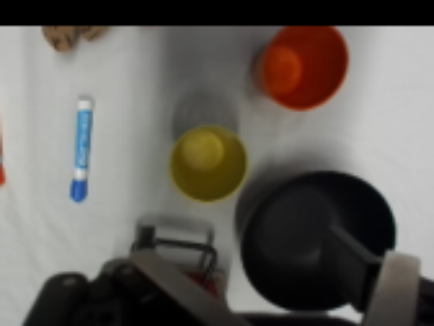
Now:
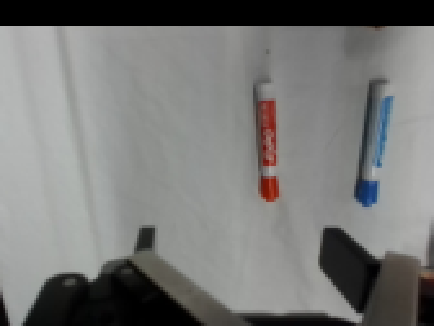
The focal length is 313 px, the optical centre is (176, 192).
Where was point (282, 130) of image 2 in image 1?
[6, 126]
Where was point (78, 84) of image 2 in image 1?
out of view
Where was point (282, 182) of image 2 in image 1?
[8, 172]
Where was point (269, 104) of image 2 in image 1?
out of view
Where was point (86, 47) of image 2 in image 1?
out of view
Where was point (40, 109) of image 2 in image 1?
out of view
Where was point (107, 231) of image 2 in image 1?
out of view
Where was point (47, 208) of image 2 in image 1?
out of view
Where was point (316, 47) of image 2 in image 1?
[30, 59]
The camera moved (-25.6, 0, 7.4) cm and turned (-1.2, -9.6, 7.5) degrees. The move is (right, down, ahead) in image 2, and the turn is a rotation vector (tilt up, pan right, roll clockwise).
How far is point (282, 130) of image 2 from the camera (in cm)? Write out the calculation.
In image 1: (6, 126)
Lens distortion: small
Corrected for the turn = (6, 126) rotated by (1.2, 9.6, -7.5) degrees = (61, 142)
Parallax in x = 61 − 282 = -221 px
Pixels from centre = 61 − 176 = -115 px
Depth = (focal length × move right − pixels from centre × move ahead) / parallax = (313 × (-25.6) − (-115) × 7.4) / (-221) = (-8012.8 − (-851)) / (-221) = -7161.8 / (-221) = 32.4 cm
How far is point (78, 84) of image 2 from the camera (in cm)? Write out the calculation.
In image 1: out of view, so can't triangulate
Depth ≈ 32.8 cm
